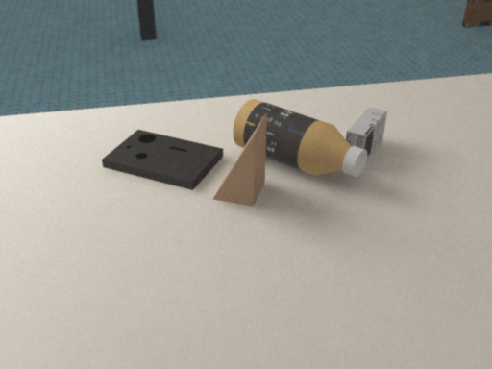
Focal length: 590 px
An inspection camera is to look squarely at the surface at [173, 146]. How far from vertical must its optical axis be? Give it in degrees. 1°
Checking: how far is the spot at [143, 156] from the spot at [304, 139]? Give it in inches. 7.3 inches
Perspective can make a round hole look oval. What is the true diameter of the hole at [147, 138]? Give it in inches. 0.8 inches
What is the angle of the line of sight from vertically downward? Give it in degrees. 56°
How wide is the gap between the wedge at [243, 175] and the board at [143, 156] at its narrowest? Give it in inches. 0.8 inches
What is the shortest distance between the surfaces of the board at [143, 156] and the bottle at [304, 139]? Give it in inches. 0.6 inches
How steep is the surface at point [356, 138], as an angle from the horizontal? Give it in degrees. 89°
